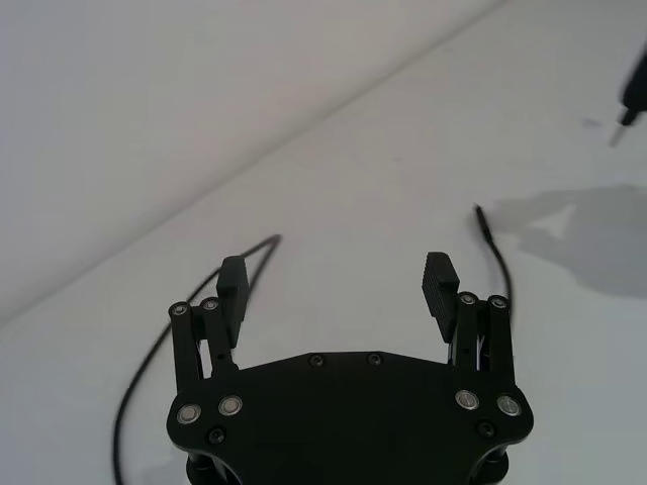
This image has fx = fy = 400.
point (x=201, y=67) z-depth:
18 inches
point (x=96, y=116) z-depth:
16 inches
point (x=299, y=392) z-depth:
4 inches
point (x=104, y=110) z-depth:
17 inches
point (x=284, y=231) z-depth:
17 inches
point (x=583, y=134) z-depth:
16 inches
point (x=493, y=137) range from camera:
18 inches
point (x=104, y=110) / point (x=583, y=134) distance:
20 inches
